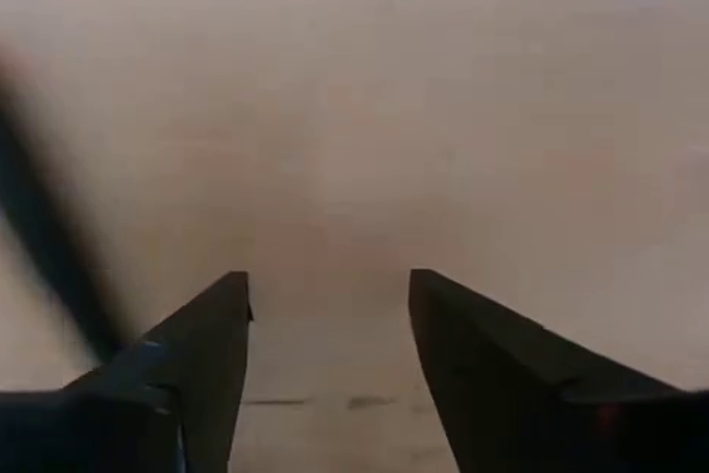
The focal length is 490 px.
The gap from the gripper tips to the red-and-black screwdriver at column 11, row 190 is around 7.2 centimeters.
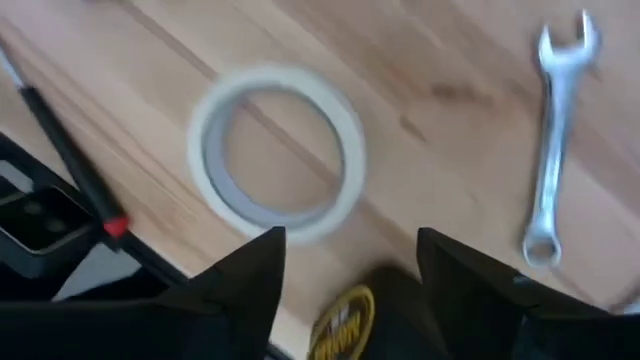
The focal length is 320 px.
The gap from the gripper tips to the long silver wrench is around 11.9 centimeters.
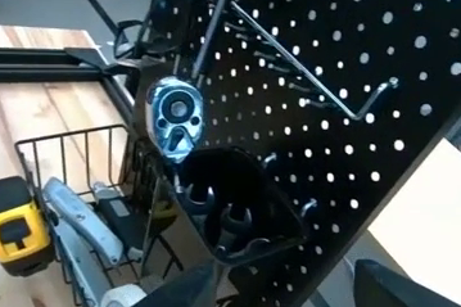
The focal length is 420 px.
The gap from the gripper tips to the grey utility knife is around 40.2 centimeters.
